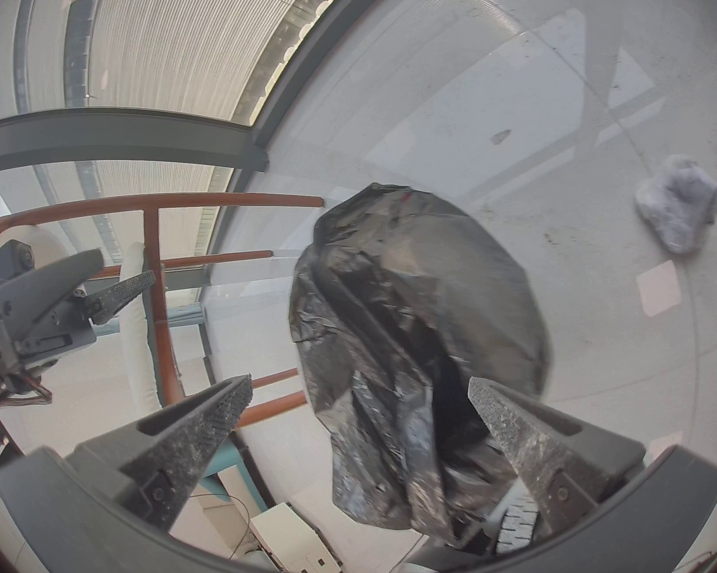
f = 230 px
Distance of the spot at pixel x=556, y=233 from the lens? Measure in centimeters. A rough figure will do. Roughly 24 centimeters.
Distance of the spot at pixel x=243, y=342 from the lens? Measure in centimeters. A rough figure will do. Roughly 118 centimeters.
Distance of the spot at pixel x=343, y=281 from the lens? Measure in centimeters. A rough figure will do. Roughly 17 centimeters.
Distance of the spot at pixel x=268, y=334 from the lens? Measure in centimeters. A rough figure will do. Roughly 90 centimeters.
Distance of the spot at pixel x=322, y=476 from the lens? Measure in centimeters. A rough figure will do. Roughly 80 centimeters.
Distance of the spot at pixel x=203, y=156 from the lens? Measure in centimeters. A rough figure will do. Roughly 58 centimeters.
